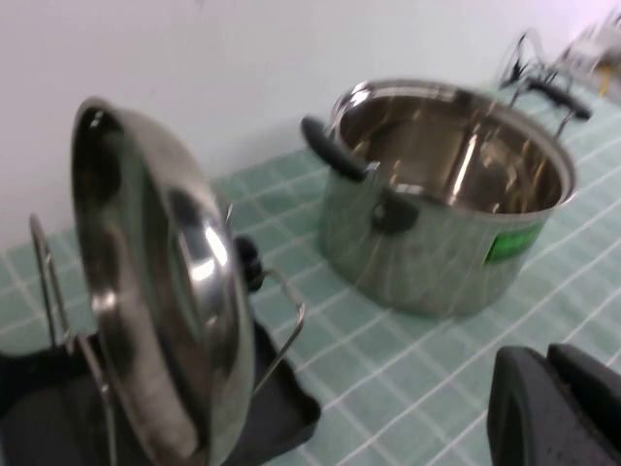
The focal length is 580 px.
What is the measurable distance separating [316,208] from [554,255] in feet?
0.92

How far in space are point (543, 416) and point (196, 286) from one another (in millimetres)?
184

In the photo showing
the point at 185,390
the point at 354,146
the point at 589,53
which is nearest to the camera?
the point at 185,390

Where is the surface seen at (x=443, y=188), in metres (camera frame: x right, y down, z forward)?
(0.152, -0.057, 0.650)

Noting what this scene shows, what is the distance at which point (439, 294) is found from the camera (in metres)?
0.52

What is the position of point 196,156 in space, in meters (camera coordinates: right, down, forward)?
(-0.115, -0.087, 0.611)

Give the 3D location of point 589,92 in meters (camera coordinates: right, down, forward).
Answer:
(0.509, -0.267, 1.064)

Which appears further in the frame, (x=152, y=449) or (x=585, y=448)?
(x=152, y=449)

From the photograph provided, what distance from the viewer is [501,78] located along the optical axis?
95.5 centimetres

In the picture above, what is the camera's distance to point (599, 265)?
2.240 ft

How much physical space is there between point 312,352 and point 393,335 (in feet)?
0.27

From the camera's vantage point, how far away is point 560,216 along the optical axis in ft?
2.46

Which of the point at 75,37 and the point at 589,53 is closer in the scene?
the point at 75,37

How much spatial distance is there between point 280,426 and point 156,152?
24.4 centimetres

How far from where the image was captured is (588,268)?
0.68 m

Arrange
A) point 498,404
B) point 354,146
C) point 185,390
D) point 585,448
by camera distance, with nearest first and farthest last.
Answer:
point 585,448 → point 498,404 → point 185,390 → point 354,146

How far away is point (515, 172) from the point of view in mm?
608

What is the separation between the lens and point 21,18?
1.368 feet

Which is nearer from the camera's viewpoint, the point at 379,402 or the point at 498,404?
the point at 498,404

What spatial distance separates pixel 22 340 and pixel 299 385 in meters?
0.22

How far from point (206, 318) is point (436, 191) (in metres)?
0.45

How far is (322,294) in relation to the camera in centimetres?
56.4

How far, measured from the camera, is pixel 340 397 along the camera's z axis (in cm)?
47.6
